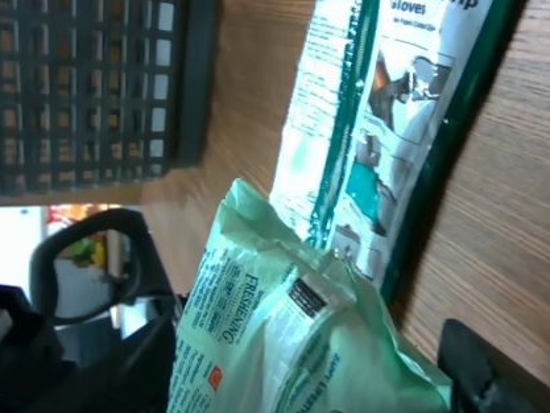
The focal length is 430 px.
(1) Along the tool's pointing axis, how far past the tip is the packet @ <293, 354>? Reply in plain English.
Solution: The packet @ <293, 354>: 0.6 centimetres.
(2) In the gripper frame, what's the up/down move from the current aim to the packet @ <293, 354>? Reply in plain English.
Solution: You need 1.0 centimetres down.
